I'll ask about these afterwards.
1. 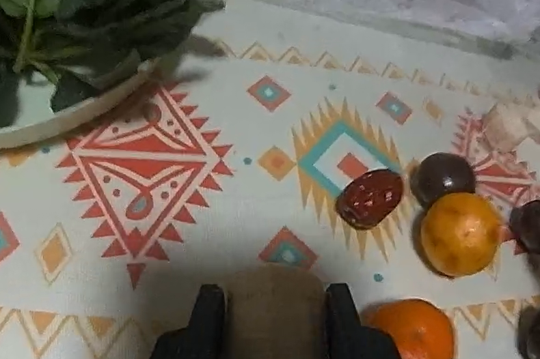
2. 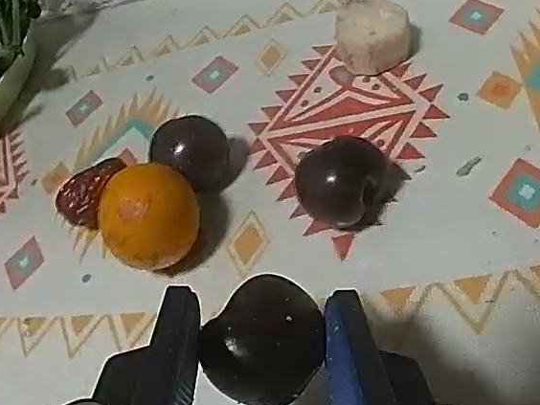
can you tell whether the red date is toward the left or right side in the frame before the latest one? right
